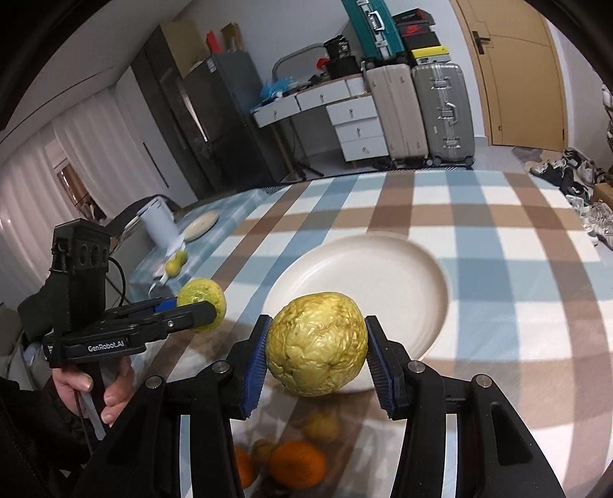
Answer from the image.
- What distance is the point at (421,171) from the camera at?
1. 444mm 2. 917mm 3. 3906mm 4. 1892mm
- 1
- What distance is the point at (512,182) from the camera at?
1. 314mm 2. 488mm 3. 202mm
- 1
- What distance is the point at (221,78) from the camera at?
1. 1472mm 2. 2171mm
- 1
